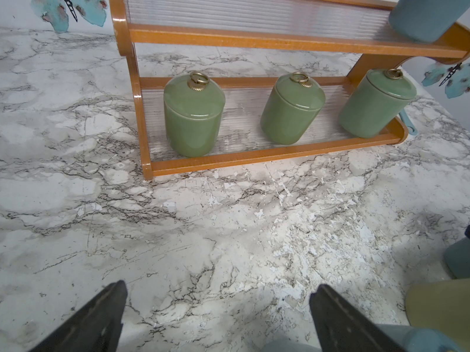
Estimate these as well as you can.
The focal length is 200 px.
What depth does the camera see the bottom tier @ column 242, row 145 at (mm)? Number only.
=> 331
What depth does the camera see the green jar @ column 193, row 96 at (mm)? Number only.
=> 222
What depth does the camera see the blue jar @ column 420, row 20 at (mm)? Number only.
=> 263
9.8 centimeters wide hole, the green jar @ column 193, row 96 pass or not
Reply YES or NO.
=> YES.
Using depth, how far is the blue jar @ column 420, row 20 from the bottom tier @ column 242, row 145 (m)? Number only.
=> 0.280
